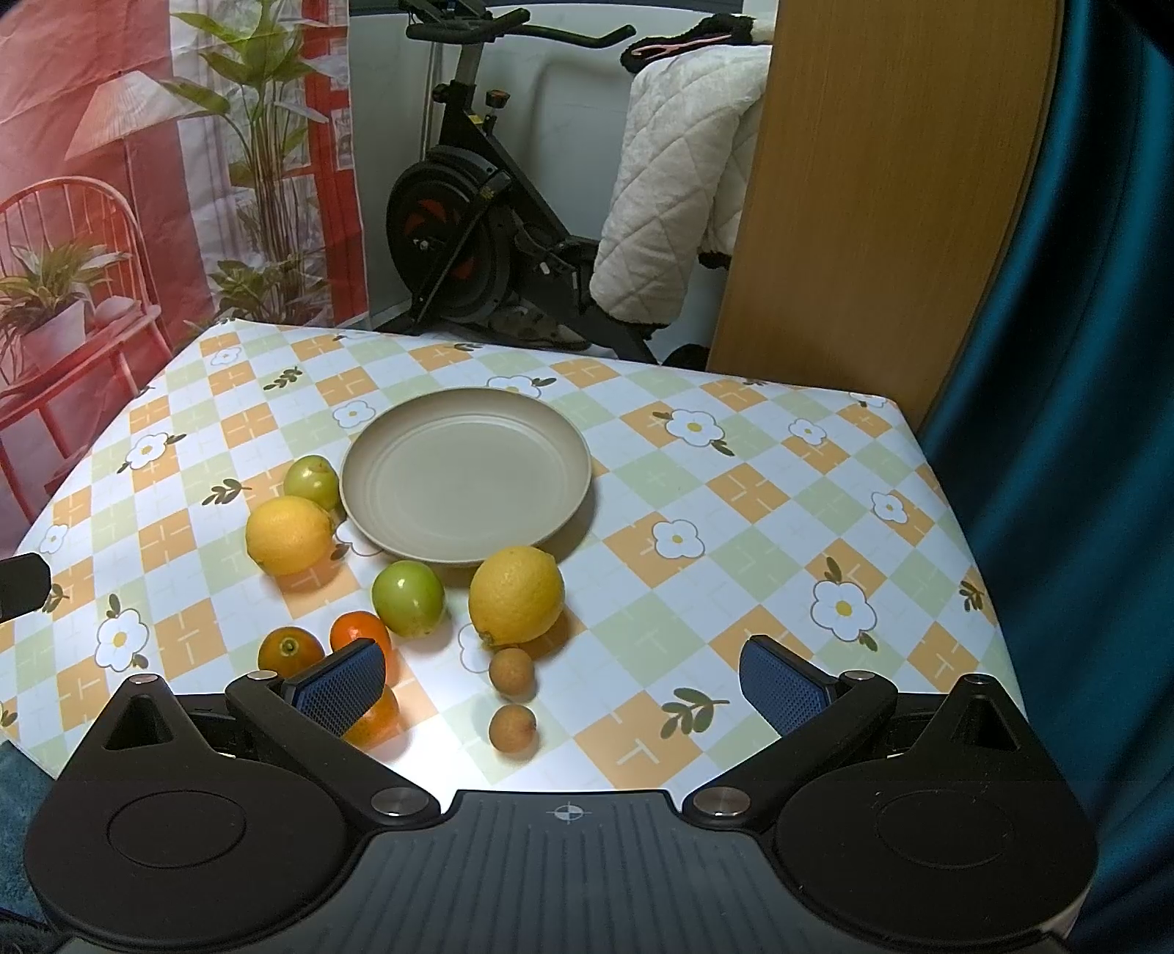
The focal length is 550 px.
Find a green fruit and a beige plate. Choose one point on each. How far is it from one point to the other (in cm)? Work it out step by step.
Green fruit: pixel (405, 594), depth ≈ 32.6 cm
Beige plate: pixel (454, 475), depth ≈ 44.4 cm
Offset across the image ≈ 8.2 cm
Depth offset = 44.4 - 32.6 = 11.8 cm
Straight-line distance = sqrt(offset across the image^2 + depth offset^2) = sqrt(8.2^2 + 11.8^2) = 14.4 cm
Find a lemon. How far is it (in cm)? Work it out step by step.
Pixel: (515, 591)
Edges: (509, 547), (522, 642)
Span in the image = sqrt((522 - 509)^2 + (642 - 547)^2) = 96 px
Actual span ≈ 5.8 cm
Distance from the camera = focal length * actual span / span in the image = 550 * 5.8 / 96 = 33.2 cm
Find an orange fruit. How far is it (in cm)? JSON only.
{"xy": [287, 650], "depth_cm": 28.7}
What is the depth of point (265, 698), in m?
0.078
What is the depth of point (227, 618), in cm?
34.1
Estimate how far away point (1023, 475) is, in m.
0.423
